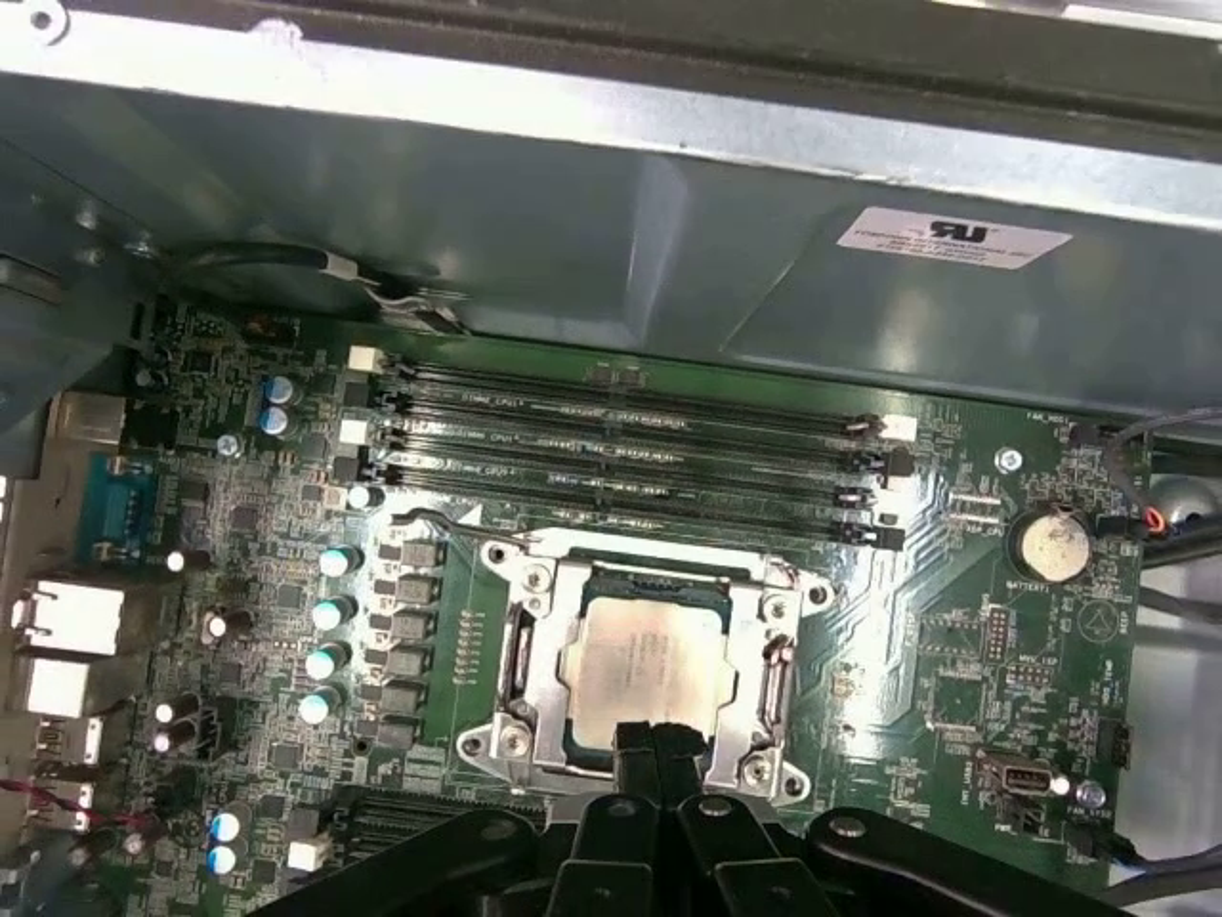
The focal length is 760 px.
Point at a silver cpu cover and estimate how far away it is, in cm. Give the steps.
Position in the image: (631, 629)
Edge pixels: (502, 653), (788, 690)
Size in the image = sqrt((788 - 502)**2 + (690 - 653)**2) = 288 px
Real size ~ 8.2 cm
Distance from the camera = focal length * real size / size in the image = 760 * 8.2 / 288 = 21.6 cm
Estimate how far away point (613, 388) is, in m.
0.22
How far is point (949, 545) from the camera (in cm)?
22.3
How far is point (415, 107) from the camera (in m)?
0.07
